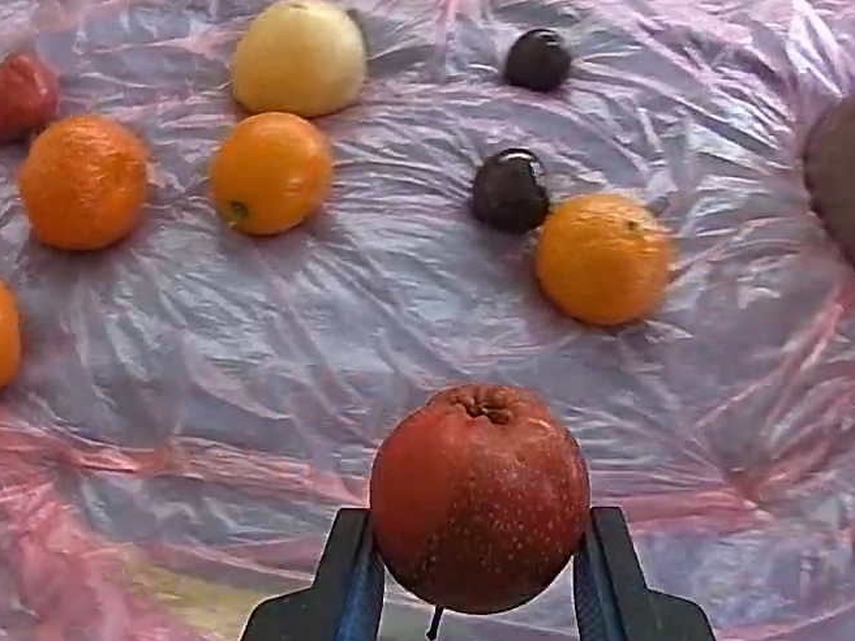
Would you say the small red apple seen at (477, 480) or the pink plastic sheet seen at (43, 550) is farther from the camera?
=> The pink plastic sheet
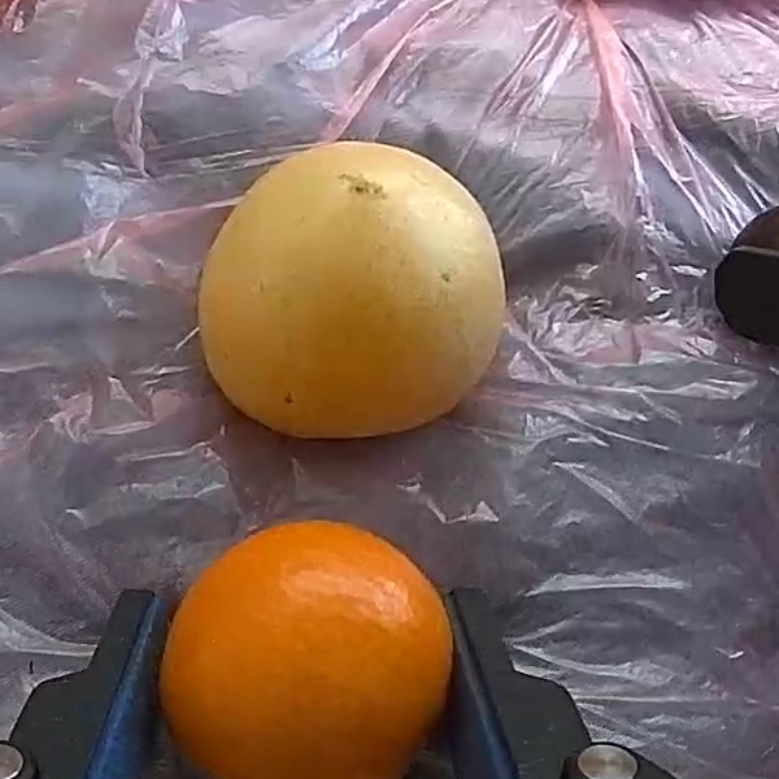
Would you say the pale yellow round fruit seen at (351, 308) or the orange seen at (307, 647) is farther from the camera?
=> The pale yellow round fruit
